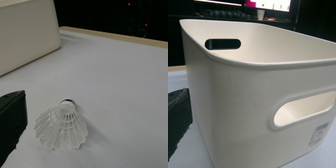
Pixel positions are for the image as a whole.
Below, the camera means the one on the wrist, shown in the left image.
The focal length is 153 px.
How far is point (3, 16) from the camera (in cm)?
32.5
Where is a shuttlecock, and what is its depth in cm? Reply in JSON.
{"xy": [61, 126], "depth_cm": 22.5}
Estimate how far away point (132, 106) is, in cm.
24.5
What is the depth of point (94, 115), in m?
0.240
